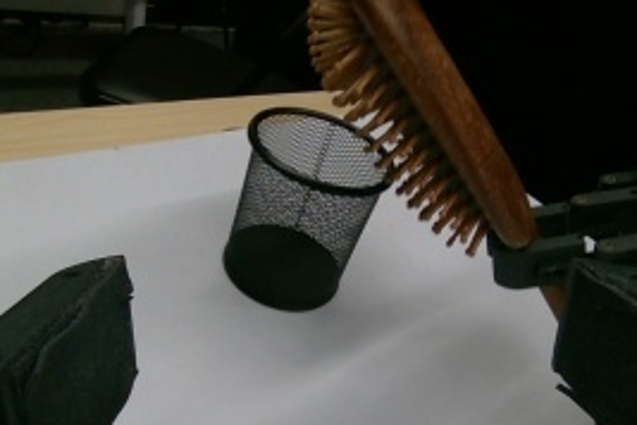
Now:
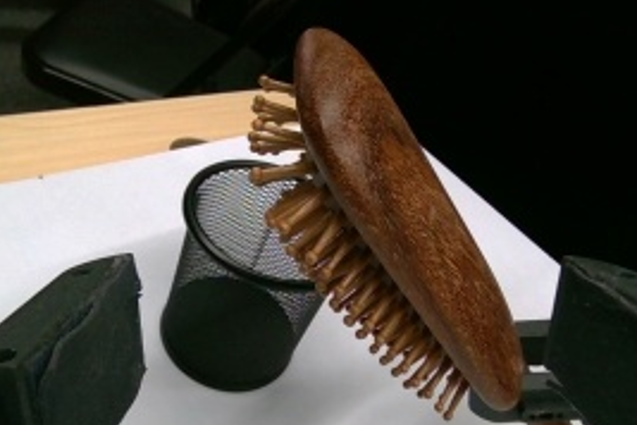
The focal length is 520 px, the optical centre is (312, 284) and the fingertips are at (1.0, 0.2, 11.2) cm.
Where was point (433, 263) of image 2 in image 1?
[450, 96]
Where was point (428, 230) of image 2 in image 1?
[444, 73]
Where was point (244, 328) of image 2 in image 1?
[295, 261]
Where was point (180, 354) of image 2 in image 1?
[241, 280]
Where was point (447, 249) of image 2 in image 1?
[459, 92]
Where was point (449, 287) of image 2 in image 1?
[463, 116]
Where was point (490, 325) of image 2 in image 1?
[498, 159]
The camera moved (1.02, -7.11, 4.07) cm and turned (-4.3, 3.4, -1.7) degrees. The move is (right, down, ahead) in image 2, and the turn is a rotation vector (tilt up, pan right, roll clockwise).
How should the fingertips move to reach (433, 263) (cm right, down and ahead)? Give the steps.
Match in image 1: (450, 96)
Lens distortion: small
Corrected for the turn = (450, 96) rotated by (4.3, -3.4, 1.7) degrees = (427, 58)
Shift in y = 58 - 263 = -205 px
Pixels from centre = 58 - 284 = -226 px
Depth = (focal length * move down - pixels from centre * move ahead) / shift = (520 * (-7.11) - (-226) * 4.07) / (-205) = (-3697.2 - (-919.82)) / (-205) = -2777.38 / (-205) = 13.5 cm
Right of the camera = (x - centre x) * depth / focal length = (433 - 312) * 13.5 / 520 = 3.1 cm
Down from the camera = (y - centre y) * depth / focal length = (263 - 284) * 13.5 / 520 = -0.5 cm
Offset = (right, down, depth) - fingertips = (3.1, -0.5, 13.5) - (1.0, 0.2, 11.2) = (2.1, -0.7, 2.3) cm
If I closed now, would that point be between the fingertips? no
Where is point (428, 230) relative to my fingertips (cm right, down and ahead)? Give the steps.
Match in image 1: (444, 73)
Lens distortion: small
Corrected for the turn = (444, 73) rotated by (4.3, -3.4, 1.7) degrees = (422, 33)
Shift in y = 33 - 230 = -197 px
Pixels from centre = 33 - 284 = -251 px
Depth = (focal length * move down - pixels from centre * move ahead) / shift = (520 * (-7.11) - (-251) * 4.07) / (-197) = (-3697.2 - (-1021.57)) / (-197) = -2675.63 / (-197) = 13.6 cm
Right of the camera = (x - centre x) * depth / focal length = (428 - 312) * 13.6 / 520 = 3.0 cm
Down from the camera = (y - centre y) * depth / focal length = (230 - 284) * 13.6 / 520 = -1.4 cm
Offset = (right, down, depth) - fingertips = (3.0, -1.4, 13.6) - (1.0, 0.2, 11.2) = (2.0, -1.6, 2.4) cm
If I closed now, would that point be between the fingertips? no
